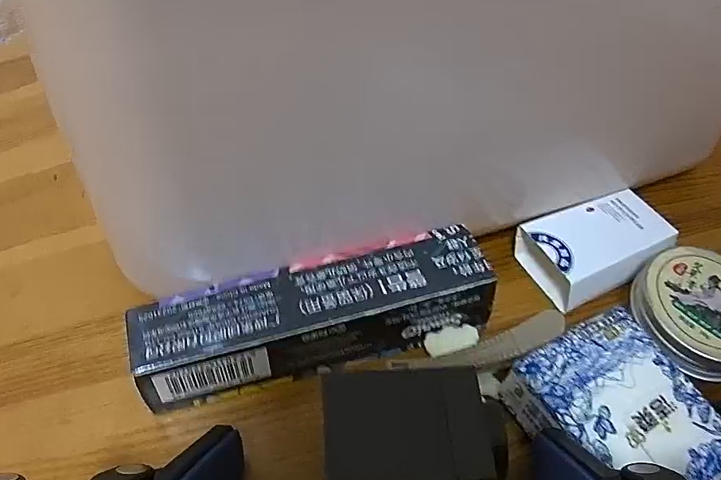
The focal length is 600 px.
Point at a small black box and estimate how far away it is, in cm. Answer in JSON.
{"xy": [409, 455], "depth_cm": 13.0}
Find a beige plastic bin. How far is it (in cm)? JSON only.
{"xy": [311, 46], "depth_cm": 11.9}
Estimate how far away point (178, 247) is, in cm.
15.6
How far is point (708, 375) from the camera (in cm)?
17.2
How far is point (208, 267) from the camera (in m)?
0.167
